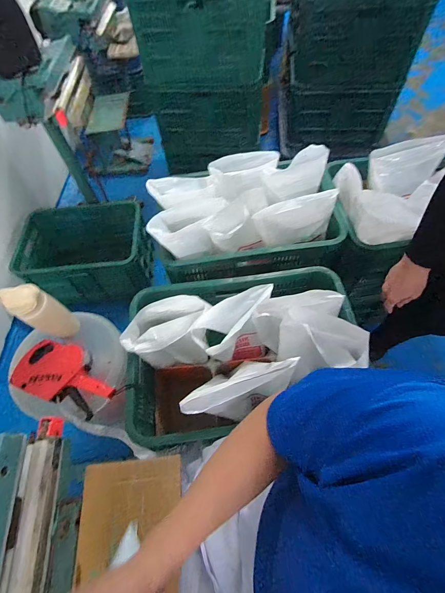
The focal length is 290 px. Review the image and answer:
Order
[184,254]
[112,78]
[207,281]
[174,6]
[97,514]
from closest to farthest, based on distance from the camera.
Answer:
[97,514] < [207,281] < [184,254] < [174,6] < [112,78]

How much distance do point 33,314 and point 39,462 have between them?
27.5cm

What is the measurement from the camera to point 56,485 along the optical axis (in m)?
0.457

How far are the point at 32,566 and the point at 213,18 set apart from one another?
169.5 centimetres

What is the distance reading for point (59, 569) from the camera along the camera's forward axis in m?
0.429

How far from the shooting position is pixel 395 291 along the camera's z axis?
0.597 m

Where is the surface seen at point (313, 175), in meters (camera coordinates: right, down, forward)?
(0.267, -0.354, 0.849)

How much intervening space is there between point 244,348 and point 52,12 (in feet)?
5.452

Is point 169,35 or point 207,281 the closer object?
point 207,281

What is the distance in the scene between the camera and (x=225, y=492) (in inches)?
12.57

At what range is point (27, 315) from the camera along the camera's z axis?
57.2 cm

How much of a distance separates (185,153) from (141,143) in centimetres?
58.9

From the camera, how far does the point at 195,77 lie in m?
1.301

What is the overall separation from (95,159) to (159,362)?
44.89 inches

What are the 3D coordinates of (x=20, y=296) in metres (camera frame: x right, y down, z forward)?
(-0.385, 0.000, 0.552)

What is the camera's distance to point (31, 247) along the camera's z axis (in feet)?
4.191

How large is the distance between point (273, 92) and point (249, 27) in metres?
0.709

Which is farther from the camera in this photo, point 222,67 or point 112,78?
point 112,78

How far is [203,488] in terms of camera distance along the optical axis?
31.6 cm

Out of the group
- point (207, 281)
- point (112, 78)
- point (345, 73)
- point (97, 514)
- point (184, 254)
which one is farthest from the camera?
point (112, 78)

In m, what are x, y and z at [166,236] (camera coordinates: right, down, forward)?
(-0.147, -0.157, 0.759)

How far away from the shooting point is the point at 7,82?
954mm
